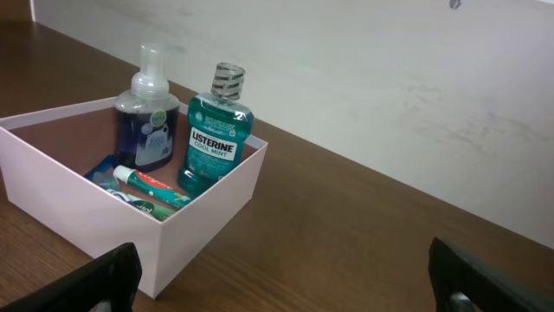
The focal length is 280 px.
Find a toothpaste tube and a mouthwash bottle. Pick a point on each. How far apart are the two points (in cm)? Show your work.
Toothpaste tube: pixel (133, 178), depth ≈ 34.5 cm
Mouthwash bottle: pixel (220, 118), depth ≈ 31.0 cm
Gap in the image plane ≈ 13.3 cm
Depth gap = 34.5 − 31.0 = 3.5 cm
Total distance = √(gap in the image plane² + depth gap²) = √(13.3² + 3.5²) = 13.8 cm
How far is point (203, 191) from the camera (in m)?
0.358
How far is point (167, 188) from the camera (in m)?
0.345
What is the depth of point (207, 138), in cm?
32.5
